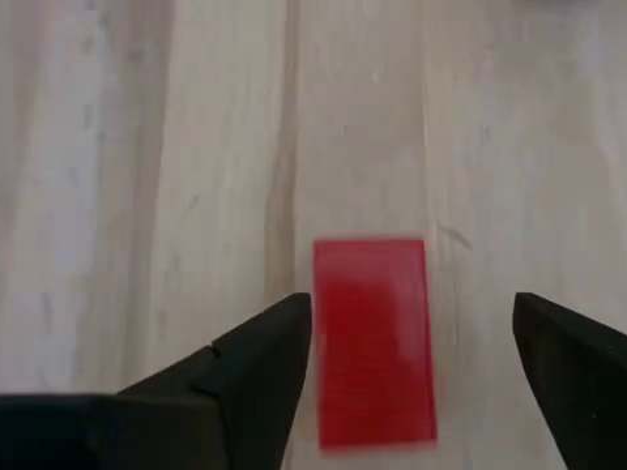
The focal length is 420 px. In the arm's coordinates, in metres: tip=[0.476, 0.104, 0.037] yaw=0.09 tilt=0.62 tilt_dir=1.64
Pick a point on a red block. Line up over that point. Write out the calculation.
Red block: at (371, 342)
Spot straight below the gripper: (406, 312)
Error right in the image ≈ -0.010 m
Error up in the image ≈ -0.008 m
Image right, in the arm's axes = (cos(yaw), sin(yaw)) = (cos(0.09), sin(0.09)) = (0.996, 0.090)
Image up, in the arm's axes = (-sin(yaw), cos(yaw)) = (-0.090, 0.996)
Move = error right · image right + error up · image up = -0.010 · (0.996, 0.090) + (-0.008) · (-0.090, 0.996) = (-0.009, -0.009) m
Goal = tip + move = (0.476, 0.104) + (-0.009, -0.009) = (0.467, 0.095) m
Length of the move = √((-0.009)² + (-0.009)²) = 0.013 m
Lined up to begin with (within 0.02 m)? 0.013 < 0.02, so yes
